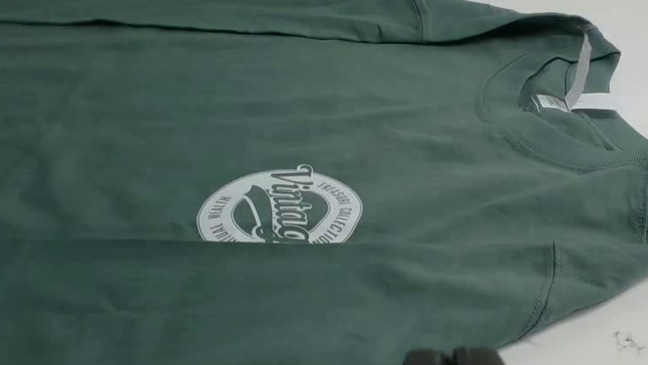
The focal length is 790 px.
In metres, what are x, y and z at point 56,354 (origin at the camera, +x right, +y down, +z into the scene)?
(-0.094, 0.061, 0.295)

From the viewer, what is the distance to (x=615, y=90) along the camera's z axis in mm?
473

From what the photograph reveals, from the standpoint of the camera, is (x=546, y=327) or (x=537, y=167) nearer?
(x=546, y=327)

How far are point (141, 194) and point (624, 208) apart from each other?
225mm

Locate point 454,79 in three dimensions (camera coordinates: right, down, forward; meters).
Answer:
(0.079, -0.063, 0.475)

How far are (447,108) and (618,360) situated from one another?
0.201 meters

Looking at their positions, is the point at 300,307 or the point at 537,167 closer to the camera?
the point at 300,307

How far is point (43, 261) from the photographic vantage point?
34.0cm

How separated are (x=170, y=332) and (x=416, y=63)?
0.258 metres

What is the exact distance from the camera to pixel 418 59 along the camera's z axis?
49.4 centimetres

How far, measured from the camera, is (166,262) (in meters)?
0.338

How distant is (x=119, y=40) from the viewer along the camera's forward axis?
51.8cm

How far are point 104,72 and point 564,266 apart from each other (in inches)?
11.67

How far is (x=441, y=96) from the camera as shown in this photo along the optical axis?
46.1 cm

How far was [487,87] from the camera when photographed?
47.0cm

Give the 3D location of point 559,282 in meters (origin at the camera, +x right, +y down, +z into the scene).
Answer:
(0.097, 0.041, 0.316)

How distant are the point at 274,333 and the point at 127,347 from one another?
5.2cm

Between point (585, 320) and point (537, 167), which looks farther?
point (537, 167)

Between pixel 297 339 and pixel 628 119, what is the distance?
261 mm

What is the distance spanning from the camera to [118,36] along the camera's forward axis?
52.5 cm

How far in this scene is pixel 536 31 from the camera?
51.7 centimetres
